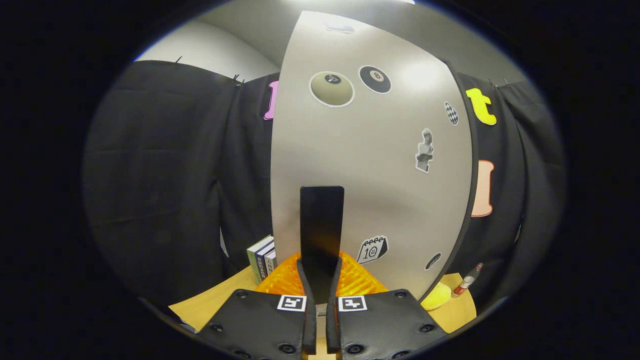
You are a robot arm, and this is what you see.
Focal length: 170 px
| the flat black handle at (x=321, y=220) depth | 11.5cm |
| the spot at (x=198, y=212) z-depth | 68.9cm |
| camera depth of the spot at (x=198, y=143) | 72.4cm |
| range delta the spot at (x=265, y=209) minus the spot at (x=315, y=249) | 67.3cm |
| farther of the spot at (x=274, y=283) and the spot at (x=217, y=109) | the spot at (x=217, y=109) |
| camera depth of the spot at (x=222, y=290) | 45.6cm |
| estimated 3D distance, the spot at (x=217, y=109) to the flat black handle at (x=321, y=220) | 110.6cm |
